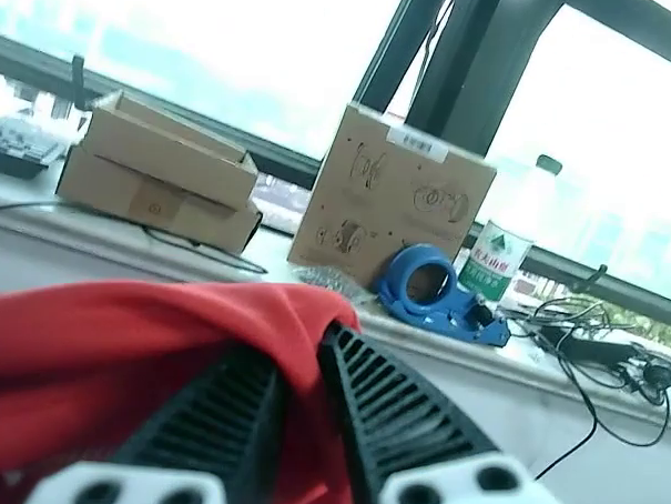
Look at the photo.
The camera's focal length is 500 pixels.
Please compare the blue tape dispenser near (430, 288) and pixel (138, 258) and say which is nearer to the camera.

pixel (138, 258)

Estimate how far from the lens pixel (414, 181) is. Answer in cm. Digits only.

62.1

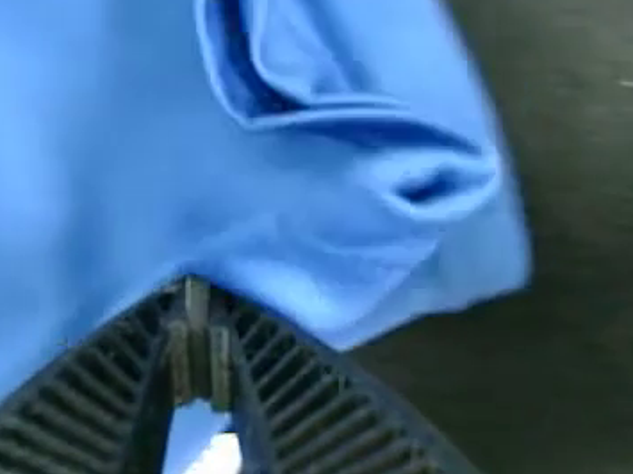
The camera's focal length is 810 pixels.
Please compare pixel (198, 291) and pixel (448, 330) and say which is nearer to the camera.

pixel (198, 291)

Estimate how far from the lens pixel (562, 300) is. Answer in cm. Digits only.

16.8

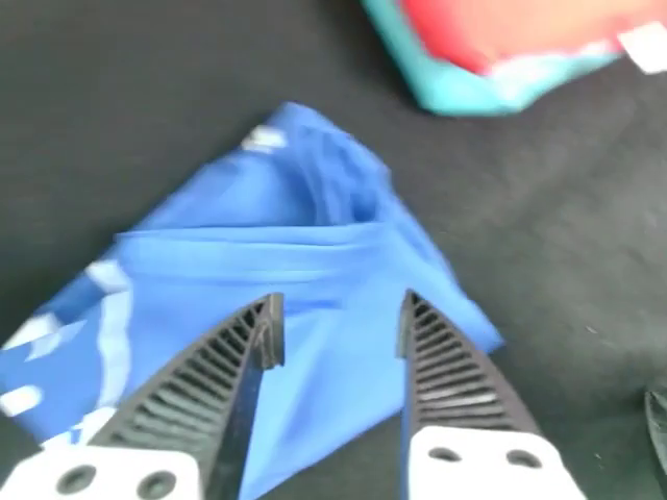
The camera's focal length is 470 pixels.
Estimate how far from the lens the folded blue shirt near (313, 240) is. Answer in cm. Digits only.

22.1

